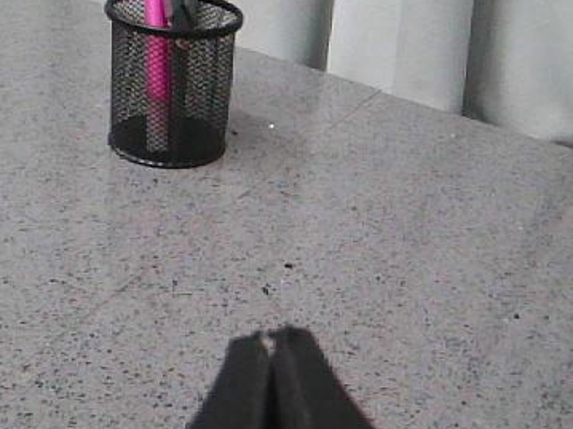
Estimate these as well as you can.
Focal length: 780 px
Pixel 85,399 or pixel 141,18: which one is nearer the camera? pixel 85,399
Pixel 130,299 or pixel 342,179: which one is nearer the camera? pixel 130,299
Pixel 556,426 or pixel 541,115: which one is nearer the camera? pixel 556,426
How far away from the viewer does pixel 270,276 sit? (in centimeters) 42.5cm
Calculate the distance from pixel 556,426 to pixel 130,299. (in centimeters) 20.8cm
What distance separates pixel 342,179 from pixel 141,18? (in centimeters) 17.4cm
